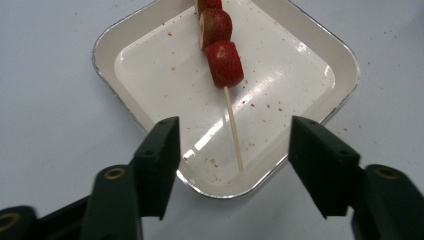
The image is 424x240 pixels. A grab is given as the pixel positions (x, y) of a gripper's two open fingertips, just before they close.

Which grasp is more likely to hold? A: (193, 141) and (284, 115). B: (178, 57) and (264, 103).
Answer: B

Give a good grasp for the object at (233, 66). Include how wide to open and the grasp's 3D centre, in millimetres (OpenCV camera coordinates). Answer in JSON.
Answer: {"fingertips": [[183, 86], [264, 75]], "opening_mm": 59, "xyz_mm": [9, -28, 155]}

